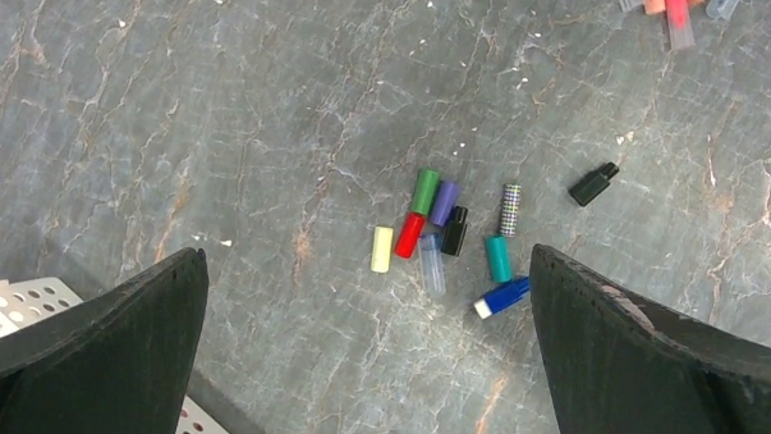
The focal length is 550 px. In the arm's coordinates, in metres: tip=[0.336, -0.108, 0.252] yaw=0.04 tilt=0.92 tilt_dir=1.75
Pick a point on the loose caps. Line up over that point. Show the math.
Loose caps: at (448, 228)
Where the gripper would land: (430, 223)
Offset right in the image ≈ 0.013 m
Offset up in the image ≈ -0.004 m
Image right, in the arm's axes = (cos(yaw), sin(yaw)) = (cos(0.04), sin(0.04)) = (0.999, 0.040)
Image up, in the arm's axes = (-sin(yaw), cos(yaw)) = (-0.040, 0.999)
Move = offset right * image right + offset up * image up = 0.013 * (0.999, 0.040) + (-0.004) * (-0.040, 0.999) = (0.013, -0.003) m
Goal = tip + move = (0.336, -0.108) + (0.013, -0.003) = (0.349, -0.111) m
Length of the move = sqrt(0.013^2 + (-0.003)^2) = 0.013 m
Already lined up (within 0.02 m)? 0.013 < 0.02, so yes
